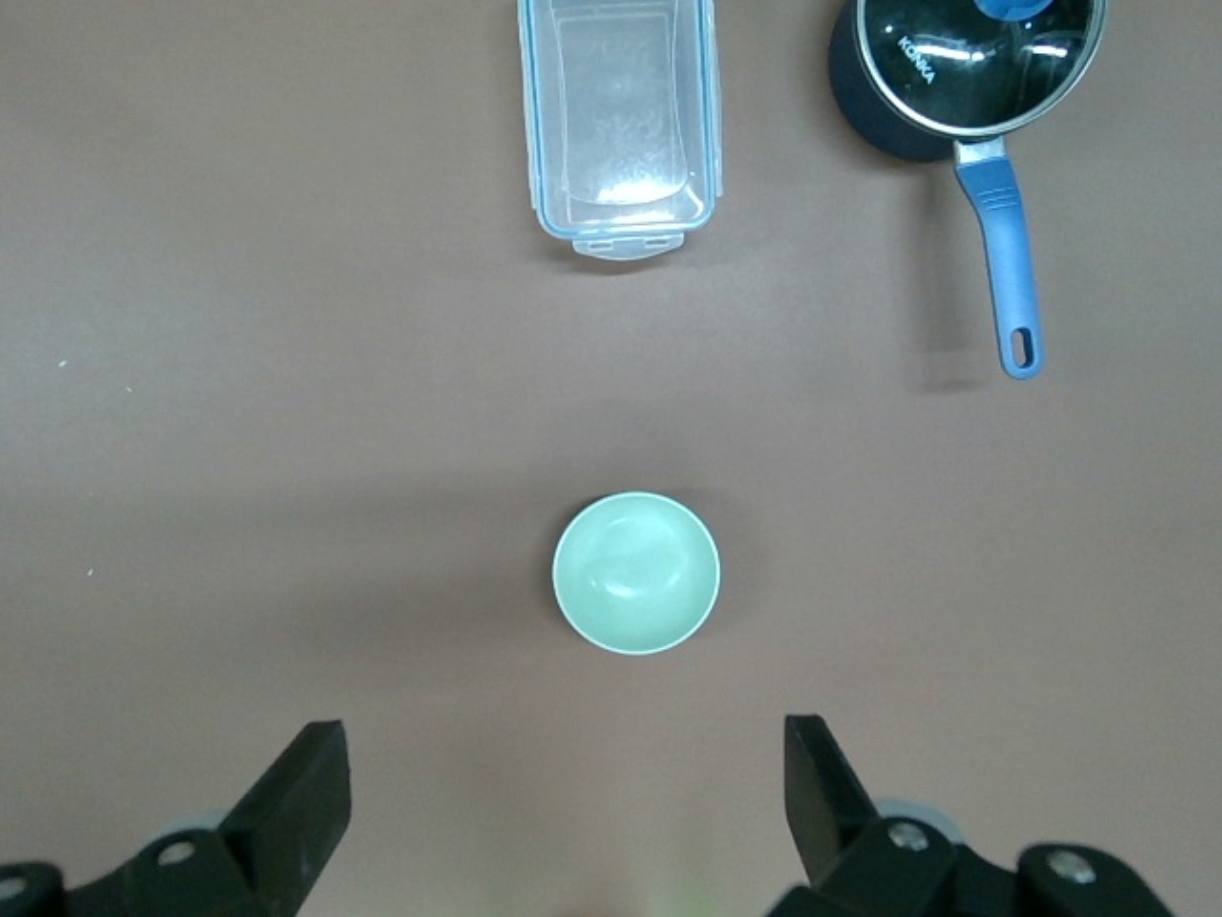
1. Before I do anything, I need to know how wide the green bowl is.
about 5.4 inches
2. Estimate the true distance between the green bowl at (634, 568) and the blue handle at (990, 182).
about 15.8 inches
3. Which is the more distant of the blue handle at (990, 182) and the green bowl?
the green bowl
